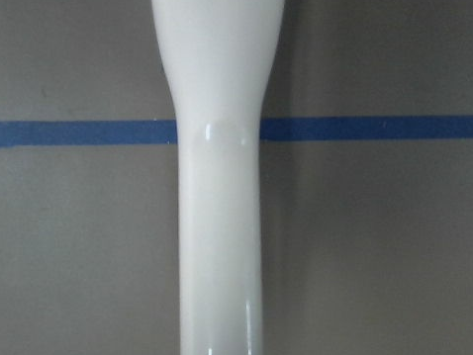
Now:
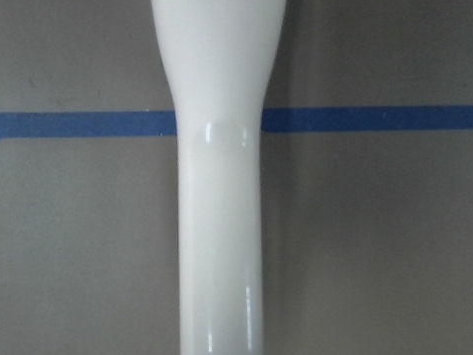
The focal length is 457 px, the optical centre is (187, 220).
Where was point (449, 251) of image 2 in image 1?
[448, 257]
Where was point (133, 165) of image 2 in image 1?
[140, 172]
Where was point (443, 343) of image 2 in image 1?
[443, 347]
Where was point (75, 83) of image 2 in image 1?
[85, 93]
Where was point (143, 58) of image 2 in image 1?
[151, 69]
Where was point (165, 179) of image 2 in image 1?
[171, 185]
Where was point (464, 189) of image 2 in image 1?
[463, 196]
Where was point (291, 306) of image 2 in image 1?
[293, 309]
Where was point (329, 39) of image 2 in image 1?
[330, 51]
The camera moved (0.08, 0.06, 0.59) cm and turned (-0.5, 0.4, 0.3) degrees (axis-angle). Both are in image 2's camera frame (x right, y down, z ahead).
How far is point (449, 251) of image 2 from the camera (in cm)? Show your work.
In image 1: (448, 257)
Lens distortion: small
Corrected for the turn = (448, 257) rotated by (0.5, -0.4, -0.3) degrees = (444, 251)
Parallax in x = 444 - 449 = -5 px, too small to triangulate
Estimated depth ≈ 21.0 cm
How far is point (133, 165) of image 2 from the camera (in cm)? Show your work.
In image 1: (140, 172)
Lens distortion: small
Corrected for the turn = (140, 172) rotated by (0.5, -0.4, -0.3) degrees = (136, 168)
Parallax in x = 136 - 133 = 3 px, too small to triangulate
Estimated depth ≈ 18.7 cm
